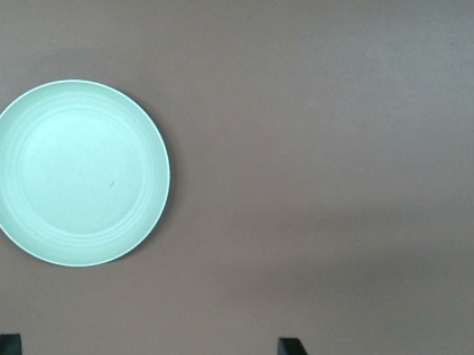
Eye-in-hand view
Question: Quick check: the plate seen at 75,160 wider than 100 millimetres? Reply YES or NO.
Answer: YES

